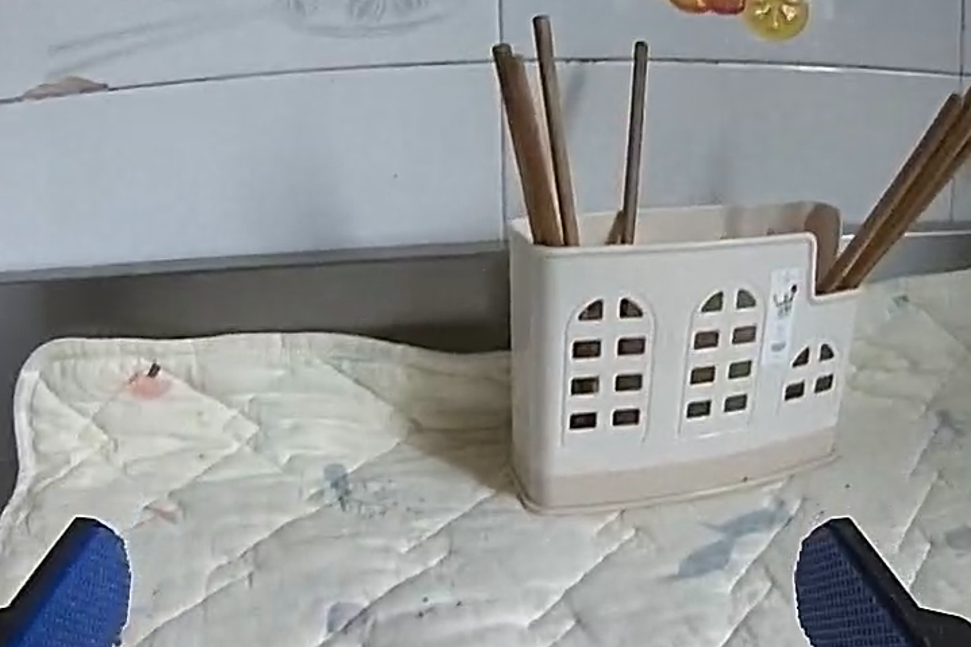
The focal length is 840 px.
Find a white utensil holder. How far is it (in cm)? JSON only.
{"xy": [674, 364], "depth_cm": 40.2}
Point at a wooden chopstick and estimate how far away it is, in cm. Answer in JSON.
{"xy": [517, 101], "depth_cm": 33.2}
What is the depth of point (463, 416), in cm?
48.8
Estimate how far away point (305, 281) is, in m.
0.478
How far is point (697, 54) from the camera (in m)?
0.481
